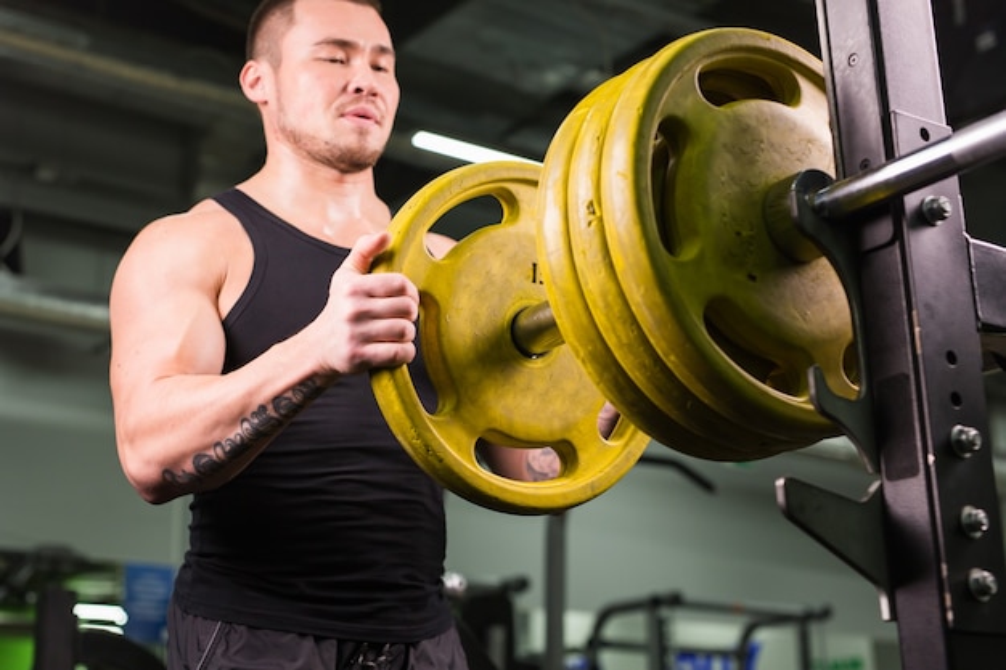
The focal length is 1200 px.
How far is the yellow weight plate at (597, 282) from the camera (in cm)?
118.8
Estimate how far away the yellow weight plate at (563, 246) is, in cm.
121.2
